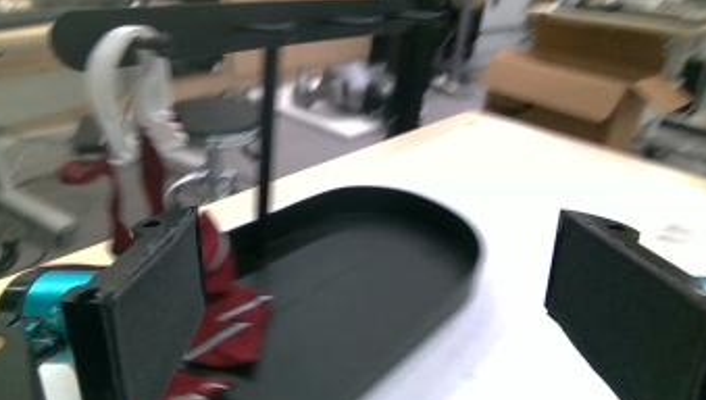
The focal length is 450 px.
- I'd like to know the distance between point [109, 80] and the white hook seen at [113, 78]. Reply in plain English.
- A string stretched from point [109, 80] to the white hook seen at [113, 78] would measure 0.4 centimetres.
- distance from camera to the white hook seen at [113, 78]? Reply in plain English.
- From the viewpoint of this photo, the white hook seen at [113, 78] is 18.2 centimetres away.
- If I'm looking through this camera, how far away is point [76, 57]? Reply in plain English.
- Point [76, 57] lies at roughly 18.2 centimetres from the camera.
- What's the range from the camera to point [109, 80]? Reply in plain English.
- The distance from the camera to point [109, 80] is 17.9 centimetres.
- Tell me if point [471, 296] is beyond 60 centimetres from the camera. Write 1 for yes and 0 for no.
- 0
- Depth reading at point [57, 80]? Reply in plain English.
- In this image, the depth of point [57, 80] is roughly 158.2 centimetres.
